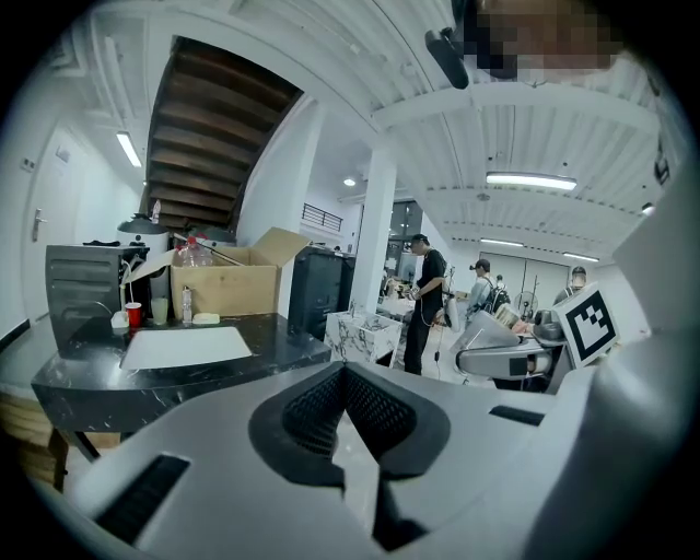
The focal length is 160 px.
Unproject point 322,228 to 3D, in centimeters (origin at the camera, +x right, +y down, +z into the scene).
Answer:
(-118.3, -239.5, 744.2)

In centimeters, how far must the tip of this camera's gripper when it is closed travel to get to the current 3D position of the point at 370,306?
167.3

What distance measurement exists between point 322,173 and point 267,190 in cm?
571.8

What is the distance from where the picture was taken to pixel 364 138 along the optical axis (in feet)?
4.964

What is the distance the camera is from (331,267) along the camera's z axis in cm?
163.4

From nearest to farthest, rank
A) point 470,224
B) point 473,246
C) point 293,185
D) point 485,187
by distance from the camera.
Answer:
point 293,185, point 485,187, point 470,224, point 473,246

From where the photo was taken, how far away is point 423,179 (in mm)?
2542

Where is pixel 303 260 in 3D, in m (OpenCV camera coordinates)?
(-0.390, -0.164, 1.429)

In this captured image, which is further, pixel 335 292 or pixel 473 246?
pixel 473 246

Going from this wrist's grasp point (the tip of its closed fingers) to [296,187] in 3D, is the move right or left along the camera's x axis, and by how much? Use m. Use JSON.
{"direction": "left", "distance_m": 0.393}

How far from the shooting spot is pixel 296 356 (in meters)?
0.573

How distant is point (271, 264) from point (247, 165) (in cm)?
162.8

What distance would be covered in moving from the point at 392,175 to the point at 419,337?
6.193 ft

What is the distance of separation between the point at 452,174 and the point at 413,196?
780mm

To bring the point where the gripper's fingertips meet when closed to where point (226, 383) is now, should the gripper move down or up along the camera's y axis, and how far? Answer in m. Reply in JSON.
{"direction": "down", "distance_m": 0.242}

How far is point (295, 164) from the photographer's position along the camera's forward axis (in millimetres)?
1166

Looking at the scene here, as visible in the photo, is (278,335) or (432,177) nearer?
(278,335)

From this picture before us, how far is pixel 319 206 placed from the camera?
7.171 m

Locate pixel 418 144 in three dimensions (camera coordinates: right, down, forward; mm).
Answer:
(935, -1778, 1720)

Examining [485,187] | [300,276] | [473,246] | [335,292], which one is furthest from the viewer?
[473,246]

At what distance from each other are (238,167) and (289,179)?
1.105m

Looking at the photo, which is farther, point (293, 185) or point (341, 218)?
point (341, 218)

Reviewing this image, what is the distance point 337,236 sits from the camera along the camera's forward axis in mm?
8059

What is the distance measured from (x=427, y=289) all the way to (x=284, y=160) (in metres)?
1.942

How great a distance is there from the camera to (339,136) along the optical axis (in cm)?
376.5

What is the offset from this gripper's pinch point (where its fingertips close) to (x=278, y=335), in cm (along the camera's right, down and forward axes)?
(-32.4, 20.3, 59.0)

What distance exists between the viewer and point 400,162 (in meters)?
1.905
